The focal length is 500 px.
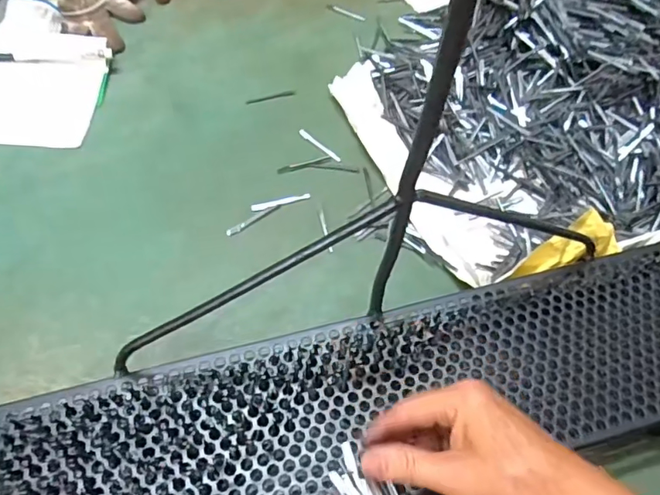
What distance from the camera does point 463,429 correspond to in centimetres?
29.8

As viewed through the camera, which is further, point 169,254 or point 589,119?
point 589,119

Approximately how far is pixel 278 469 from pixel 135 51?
1.966 feet

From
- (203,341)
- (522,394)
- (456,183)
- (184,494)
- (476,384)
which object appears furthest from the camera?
(456,183)

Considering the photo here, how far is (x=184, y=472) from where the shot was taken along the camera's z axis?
0.350 meters

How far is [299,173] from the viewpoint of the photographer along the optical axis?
1.979 feet

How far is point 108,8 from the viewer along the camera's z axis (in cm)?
74.3

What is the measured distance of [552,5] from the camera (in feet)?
2.245

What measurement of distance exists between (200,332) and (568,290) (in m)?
0.342

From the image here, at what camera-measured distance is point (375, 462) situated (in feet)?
1.004

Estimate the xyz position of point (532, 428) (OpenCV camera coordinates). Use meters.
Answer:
(0.119, 0.106, 0.294)

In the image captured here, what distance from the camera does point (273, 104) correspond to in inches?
25.97

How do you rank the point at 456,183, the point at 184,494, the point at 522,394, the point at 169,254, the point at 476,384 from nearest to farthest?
1. the point at 476,384
2. the point at 184,494
3. the point at 522,394
4. the point at 169,254
5. the point at 456,183

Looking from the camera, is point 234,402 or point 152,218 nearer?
point 234,402

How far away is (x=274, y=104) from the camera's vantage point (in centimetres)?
66.0

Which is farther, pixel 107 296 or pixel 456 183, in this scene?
pixel 456 183

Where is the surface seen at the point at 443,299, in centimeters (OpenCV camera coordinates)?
(9.9, 4.5, 43.7)

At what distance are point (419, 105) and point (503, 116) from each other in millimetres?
103

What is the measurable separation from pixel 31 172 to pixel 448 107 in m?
0.506

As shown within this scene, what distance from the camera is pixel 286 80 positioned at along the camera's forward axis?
2.219 ft

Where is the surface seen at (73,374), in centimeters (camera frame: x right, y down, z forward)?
(-23.0, 11.4, 44.9)

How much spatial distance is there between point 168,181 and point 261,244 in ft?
0.457

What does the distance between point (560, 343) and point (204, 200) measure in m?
0.400
